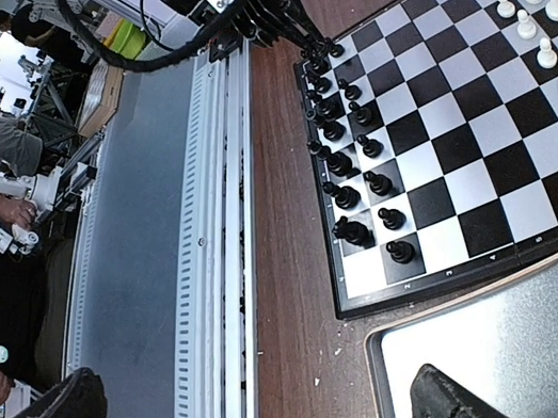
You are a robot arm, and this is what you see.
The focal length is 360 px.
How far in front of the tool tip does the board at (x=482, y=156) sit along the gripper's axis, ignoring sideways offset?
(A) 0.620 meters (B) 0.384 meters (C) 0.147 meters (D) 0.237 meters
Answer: C
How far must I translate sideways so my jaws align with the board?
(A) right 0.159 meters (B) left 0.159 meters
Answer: A
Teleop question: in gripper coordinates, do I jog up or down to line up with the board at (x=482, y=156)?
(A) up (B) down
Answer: A
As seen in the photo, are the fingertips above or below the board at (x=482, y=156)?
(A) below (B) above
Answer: A
